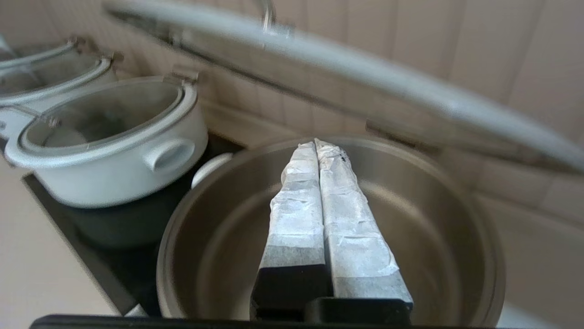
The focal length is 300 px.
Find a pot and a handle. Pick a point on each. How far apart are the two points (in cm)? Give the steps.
Pot: at (110, 145), depth: about 45.7 cm
Handle: at (167, 156), depth: about 49.7 cm
Difference across the image: about 7.4 cm
Depth difference = 49.7 - 45.7 = 4.0 cm
Straight-line distance = sqrt(difference across the image^2 + depth difference^2) = sqrt(7.4^2 + 4.0^2) = 8.4 cm
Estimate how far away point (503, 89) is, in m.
0.340
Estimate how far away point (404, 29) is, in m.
0.376
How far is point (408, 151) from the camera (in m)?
0.381
